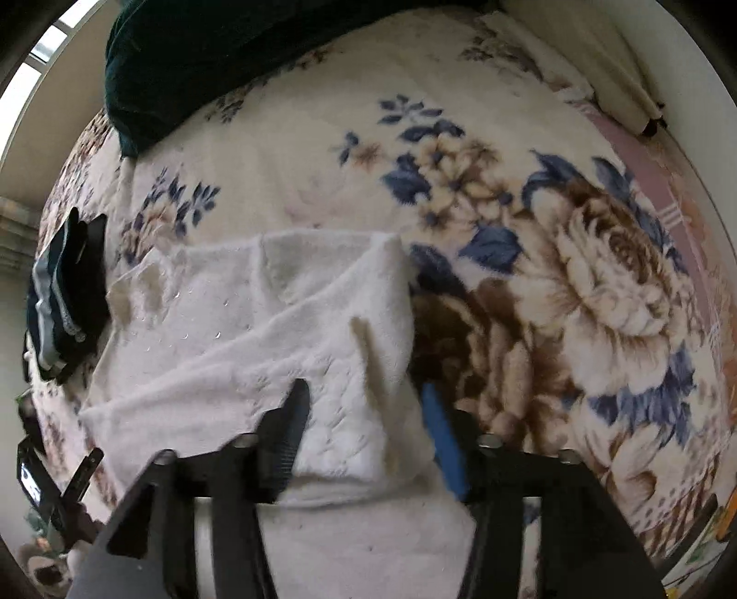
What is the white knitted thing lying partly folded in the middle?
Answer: A sweater
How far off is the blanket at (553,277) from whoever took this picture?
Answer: 192 mm
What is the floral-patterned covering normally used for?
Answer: Covering a bed
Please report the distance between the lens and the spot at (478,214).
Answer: 212 mm
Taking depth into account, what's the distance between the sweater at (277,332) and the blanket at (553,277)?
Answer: 228 mm
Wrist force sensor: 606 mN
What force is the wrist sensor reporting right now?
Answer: The wrist force sensor reads 606 mN.
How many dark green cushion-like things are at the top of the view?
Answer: There is one.
